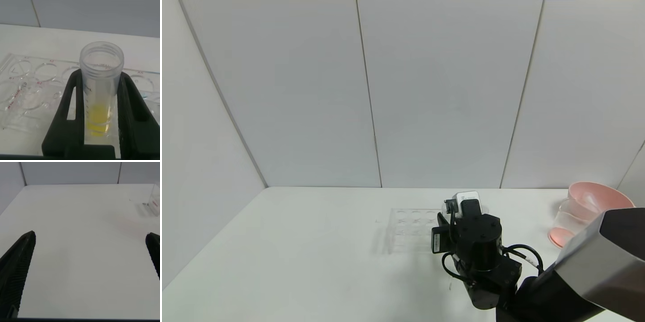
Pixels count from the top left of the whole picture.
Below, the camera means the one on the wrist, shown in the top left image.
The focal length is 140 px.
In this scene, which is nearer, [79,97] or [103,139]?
[79,97]

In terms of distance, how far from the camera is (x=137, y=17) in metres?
0.285

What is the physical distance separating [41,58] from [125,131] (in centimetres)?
24.9

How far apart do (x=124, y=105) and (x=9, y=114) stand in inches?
7.50

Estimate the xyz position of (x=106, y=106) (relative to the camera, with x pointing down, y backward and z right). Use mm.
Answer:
(24, -131, 25)

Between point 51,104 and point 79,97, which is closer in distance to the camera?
point 79,97

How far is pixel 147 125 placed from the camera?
7.5cm

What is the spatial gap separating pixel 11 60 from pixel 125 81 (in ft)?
0.860

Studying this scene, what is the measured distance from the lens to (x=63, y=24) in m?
0.344

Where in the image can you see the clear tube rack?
(17, 89)

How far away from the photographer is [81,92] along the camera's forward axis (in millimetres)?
107

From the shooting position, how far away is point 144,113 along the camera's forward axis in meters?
0.082

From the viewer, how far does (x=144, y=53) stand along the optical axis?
0.918ft

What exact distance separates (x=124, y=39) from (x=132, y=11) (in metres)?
0.056

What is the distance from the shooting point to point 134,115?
84mm

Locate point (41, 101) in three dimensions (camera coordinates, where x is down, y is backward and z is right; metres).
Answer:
(0.033, -0.225, -0.058)

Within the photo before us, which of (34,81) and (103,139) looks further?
(34,81)

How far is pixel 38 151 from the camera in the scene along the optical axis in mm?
184
